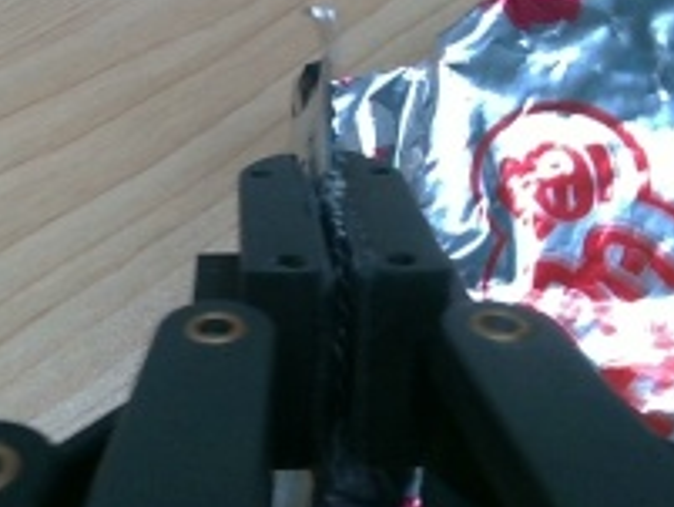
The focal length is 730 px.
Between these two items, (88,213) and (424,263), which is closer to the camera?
(424,263)

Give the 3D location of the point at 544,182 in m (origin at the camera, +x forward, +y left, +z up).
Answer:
(0.117, -0.032, 0.011)

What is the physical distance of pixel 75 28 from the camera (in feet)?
0.463

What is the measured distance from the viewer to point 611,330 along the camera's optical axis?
0.351 feet

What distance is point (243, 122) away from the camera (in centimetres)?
12.8

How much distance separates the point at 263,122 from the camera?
5.03 inches

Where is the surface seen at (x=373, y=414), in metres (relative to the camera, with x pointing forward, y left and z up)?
(0.083, -0.004, -0.018)

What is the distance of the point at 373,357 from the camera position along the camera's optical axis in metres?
0.082

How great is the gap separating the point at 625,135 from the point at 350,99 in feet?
0.144

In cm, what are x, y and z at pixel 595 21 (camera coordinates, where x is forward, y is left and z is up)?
(12.7, -4.4, 4.0)

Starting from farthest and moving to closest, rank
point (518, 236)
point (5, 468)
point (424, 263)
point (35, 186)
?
point (35, 186), point (518, 236), point (424, 263), point (5, 468)

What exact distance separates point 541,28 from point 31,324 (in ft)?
0.325

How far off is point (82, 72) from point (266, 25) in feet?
0.121

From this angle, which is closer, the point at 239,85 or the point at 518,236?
the point at 518,236

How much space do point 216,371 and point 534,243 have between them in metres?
0.055

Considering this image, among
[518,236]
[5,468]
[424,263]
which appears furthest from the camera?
[518,236]

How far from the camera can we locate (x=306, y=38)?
0.448ft

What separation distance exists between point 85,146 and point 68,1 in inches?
1.50

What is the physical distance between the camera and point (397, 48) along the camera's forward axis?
13.4cm

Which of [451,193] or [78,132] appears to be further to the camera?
[78,132]

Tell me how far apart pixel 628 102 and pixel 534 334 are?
0.205ft

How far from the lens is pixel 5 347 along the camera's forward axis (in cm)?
11.2

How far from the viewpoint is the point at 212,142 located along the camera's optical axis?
12.7cm
